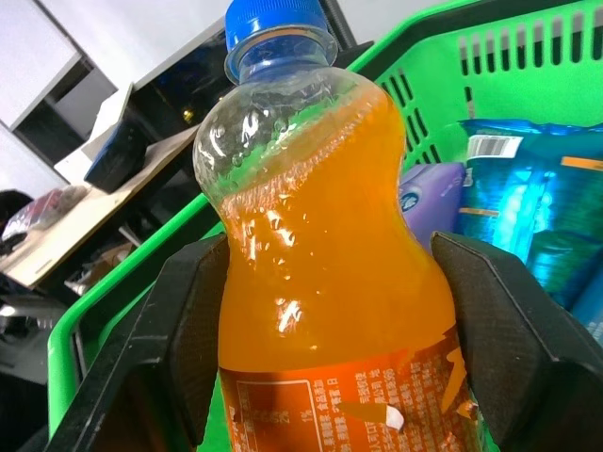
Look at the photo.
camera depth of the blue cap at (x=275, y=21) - 96 millimetres
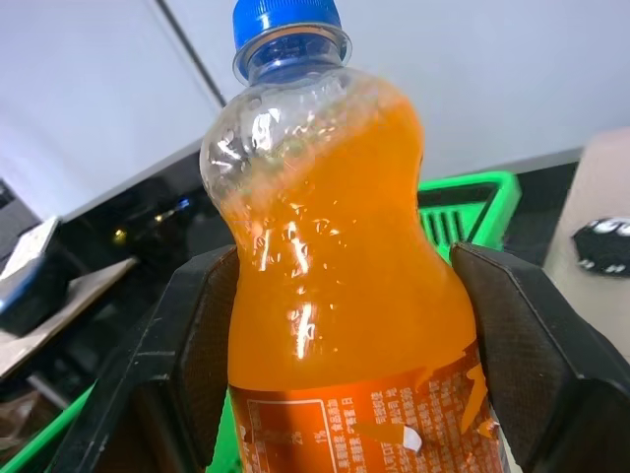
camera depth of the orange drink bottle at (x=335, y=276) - 81 millimetres
